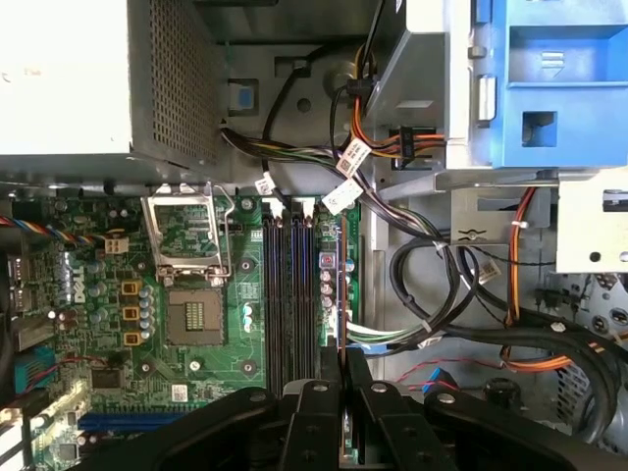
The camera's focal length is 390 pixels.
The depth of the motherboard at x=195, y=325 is 28.1 centimetres.
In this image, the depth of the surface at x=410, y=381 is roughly 29.4 centimetres.
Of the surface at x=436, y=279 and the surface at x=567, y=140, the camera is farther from the surface at x=436, y=279.
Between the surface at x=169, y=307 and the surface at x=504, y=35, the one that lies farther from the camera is the surface at x=169, y=307.
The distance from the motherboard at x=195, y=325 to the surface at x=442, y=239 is 18.1 centimetres.
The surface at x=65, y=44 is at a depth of 12.8 centimetres.
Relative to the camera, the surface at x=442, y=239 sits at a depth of 23.9 centimetres.
